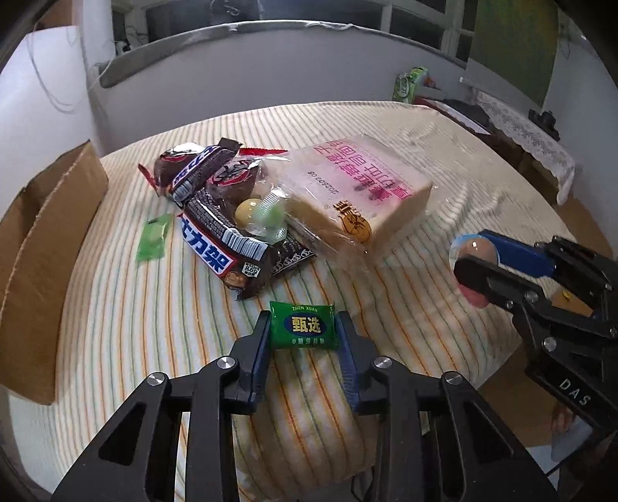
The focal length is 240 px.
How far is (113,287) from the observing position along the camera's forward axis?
0.417ft

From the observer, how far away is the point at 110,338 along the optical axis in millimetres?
105

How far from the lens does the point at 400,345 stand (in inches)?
4.57

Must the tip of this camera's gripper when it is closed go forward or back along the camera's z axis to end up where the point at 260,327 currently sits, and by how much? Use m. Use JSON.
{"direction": "back", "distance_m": 0.029}

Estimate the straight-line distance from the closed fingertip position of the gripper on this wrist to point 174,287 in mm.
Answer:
82

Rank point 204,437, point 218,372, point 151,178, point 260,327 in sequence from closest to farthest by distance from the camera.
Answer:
point 204,437 → point 218,372 → point 260,327 → point 151,178

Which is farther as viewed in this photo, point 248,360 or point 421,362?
point 421,362

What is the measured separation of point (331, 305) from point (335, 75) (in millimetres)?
853

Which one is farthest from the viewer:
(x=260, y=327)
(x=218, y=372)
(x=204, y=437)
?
(x=260, y=327)

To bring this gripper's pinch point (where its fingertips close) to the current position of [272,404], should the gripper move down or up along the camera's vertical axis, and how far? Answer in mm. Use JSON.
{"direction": "down", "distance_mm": 35}

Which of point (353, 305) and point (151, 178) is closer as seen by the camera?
point (353, 305)

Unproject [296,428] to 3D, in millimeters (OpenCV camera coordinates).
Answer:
(-4, 78, 89)

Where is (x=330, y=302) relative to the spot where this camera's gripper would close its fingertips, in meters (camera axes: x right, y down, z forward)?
(0.015, -0.010, 0.000)

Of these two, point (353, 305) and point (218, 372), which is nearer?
point (218, 372)

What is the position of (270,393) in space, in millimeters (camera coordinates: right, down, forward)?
(-16, 65, 100)

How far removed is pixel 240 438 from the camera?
3.30 inches

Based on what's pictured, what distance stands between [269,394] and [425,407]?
0.07 m

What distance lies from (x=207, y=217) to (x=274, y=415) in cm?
10.9

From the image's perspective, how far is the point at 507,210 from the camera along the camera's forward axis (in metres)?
0.20

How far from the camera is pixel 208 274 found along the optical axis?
0.14m

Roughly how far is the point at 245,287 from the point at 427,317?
10.8cm

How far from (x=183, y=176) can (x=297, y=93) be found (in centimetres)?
71.3

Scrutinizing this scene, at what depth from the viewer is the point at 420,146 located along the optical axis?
26.4 centimetres

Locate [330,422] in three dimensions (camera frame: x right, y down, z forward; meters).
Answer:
(0.012, 0.076, 0.091)

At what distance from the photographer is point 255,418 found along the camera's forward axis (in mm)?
91

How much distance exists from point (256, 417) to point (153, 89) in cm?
81.3

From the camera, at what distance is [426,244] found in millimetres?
159
